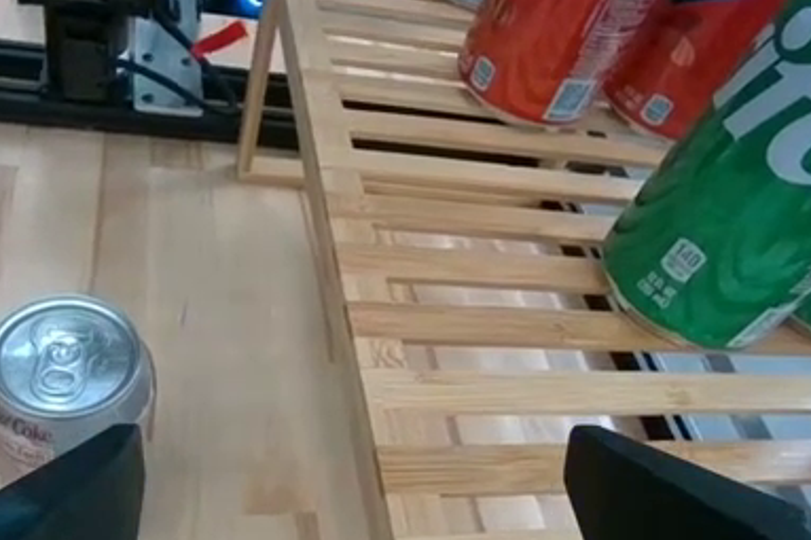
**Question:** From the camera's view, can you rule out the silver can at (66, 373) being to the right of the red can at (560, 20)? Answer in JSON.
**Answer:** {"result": "yes"}

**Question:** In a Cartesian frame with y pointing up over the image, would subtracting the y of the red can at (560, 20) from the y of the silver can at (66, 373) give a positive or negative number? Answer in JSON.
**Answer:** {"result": "negative"}

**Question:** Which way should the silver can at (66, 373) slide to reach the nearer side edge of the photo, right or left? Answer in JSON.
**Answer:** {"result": "left"}

